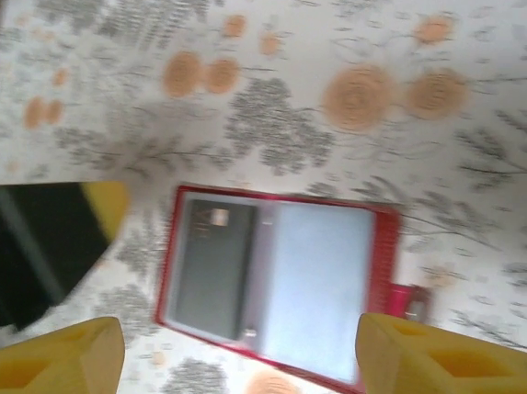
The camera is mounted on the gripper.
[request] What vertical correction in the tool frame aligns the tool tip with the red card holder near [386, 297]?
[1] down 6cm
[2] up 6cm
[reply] 1
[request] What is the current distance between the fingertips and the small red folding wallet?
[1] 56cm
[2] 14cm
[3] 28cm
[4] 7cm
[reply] 2
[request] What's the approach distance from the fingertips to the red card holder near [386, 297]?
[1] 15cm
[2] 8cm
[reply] 2
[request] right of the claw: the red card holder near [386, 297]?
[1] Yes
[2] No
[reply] 1
